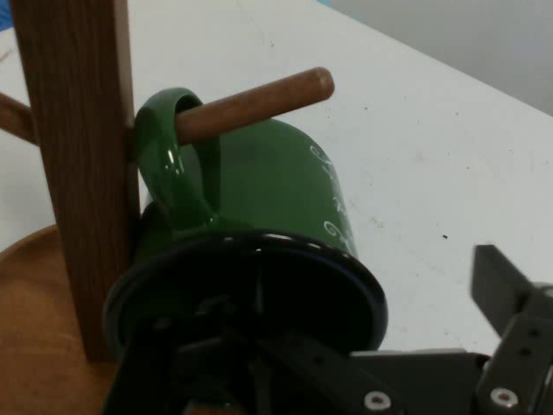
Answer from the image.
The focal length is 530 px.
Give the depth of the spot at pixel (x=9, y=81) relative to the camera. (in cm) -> about 37.5 centimeters
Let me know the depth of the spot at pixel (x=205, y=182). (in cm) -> about 16.5 centimeters
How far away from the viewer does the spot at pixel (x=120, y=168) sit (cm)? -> about 15.4 centimeters
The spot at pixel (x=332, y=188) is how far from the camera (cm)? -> about 18.9 centimeters
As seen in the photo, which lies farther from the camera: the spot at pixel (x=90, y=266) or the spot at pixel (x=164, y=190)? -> the spot at pixel (x=90, y=266)
